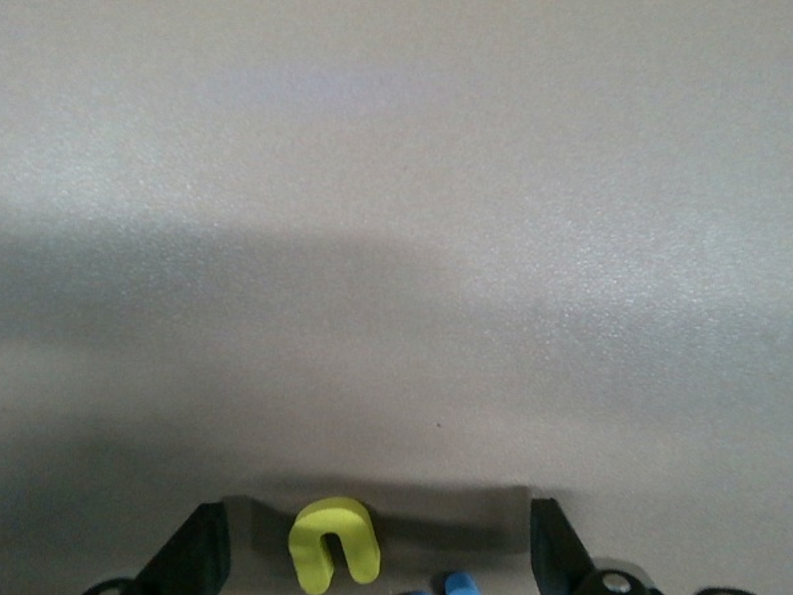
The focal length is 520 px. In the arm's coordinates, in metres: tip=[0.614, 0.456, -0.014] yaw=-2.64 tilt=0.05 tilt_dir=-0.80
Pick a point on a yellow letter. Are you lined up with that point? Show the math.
Yellow letter: at (334, 515)
Where the gripper would land: (380, 507)
Offset right in the picture ≈ -0.011 m
Offset up in the picture ≈ 0.006 m
Picture right, in the arm's axes = (cos(yaw), sin(yaw)) = (cos(-2.64), sin(-2.64)) = (-0.877, -0.481)
Picture up, in the arm's axes = (-sin(yaw), cos(yaw)) = (0.481, -0.877)
Move = offset right × picture right + offset up × picture up = -0.011 × (-0.877, -0.481) + 0.006 × (0.481, -0.877) = (0.013, 0.000) m
Target = tip + move = (0.614, 0.456) + (0.013, 0.000) = (0.627, 0.456) m
Length of the move = √(0.013² + 0.000²) = 0.013 m
Lined up (within 0.02 m)? 0.013 < 0.02, so yes
